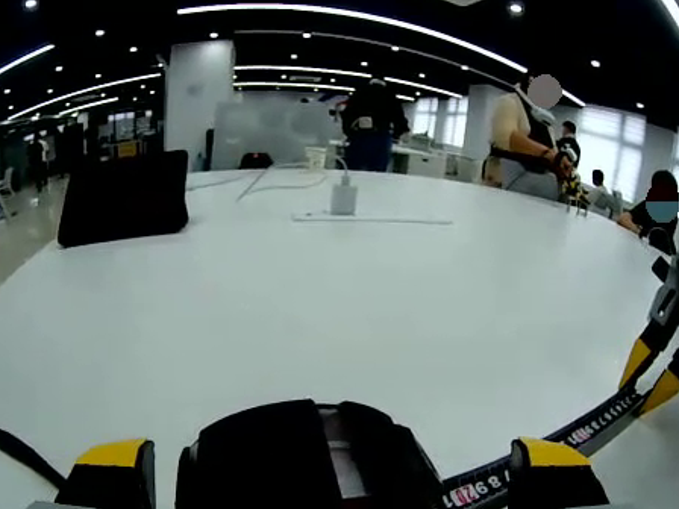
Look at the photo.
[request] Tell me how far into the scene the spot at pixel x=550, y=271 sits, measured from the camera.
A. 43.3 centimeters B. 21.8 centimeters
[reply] A
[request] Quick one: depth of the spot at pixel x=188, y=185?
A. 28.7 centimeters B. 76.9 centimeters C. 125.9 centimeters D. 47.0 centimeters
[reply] B
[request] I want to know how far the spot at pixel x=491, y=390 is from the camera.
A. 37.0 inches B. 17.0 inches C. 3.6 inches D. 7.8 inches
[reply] D
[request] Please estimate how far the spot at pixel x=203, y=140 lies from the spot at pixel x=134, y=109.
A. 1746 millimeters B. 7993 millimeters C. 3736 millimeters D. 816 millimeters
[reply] A
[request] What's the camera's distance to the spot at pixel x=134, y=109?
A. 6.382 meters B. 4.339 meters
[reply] B
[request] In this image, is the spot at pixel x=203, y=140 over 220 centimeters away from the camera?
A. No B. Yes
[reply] B
